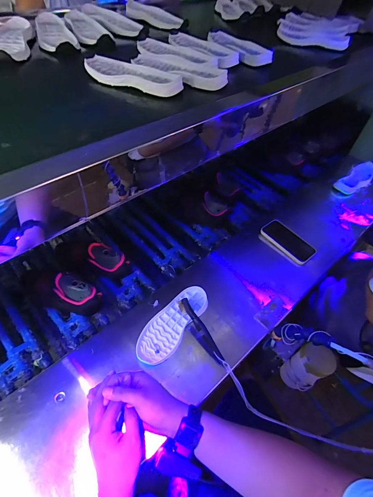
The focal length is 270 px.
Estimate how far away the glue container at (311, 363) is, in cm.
61.8
